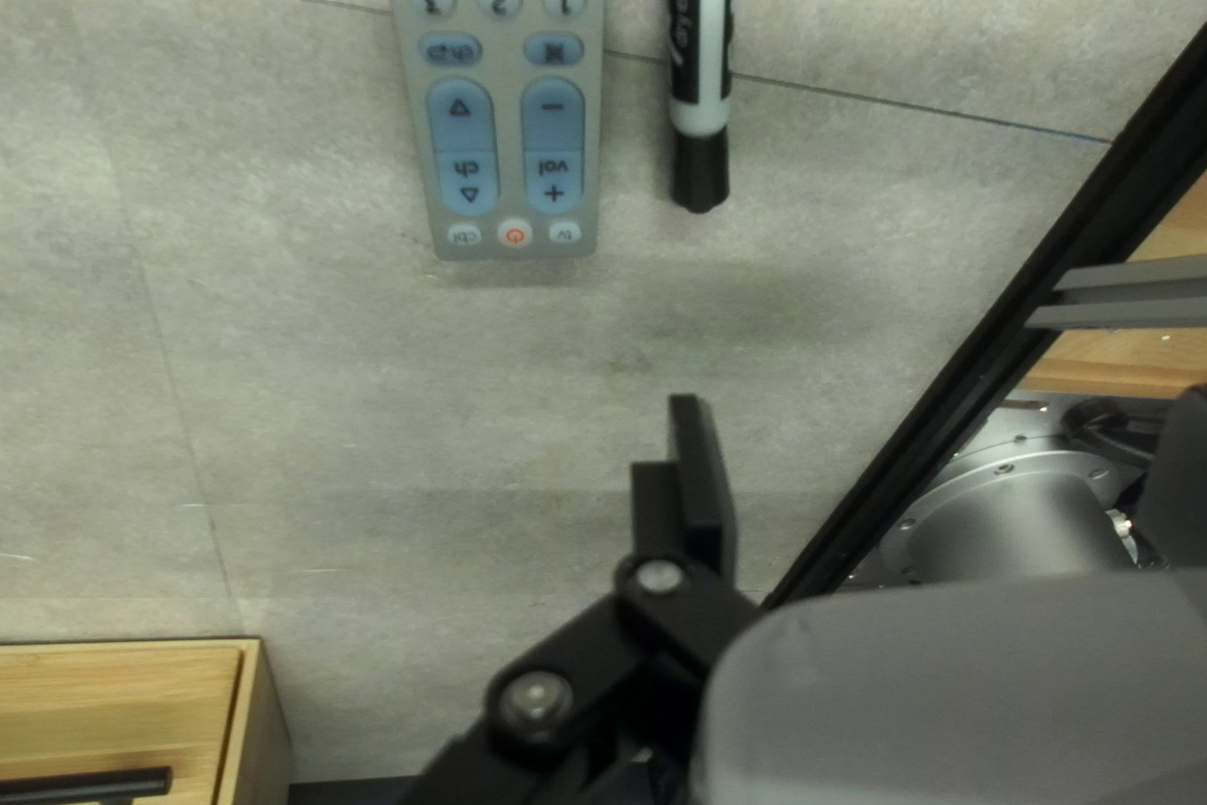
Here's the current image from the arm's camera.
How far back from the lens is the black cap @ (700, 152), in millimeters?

The camera is 221 millimeters from the black cap @ (700, 152).

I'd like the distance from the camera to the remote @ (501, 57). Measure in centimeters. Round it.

The camera is 19 centimeters from the remote @ (501, 57).

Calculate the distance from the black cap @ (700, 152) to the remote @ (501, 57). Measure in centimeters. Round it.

Straight line: 6 centimeters.

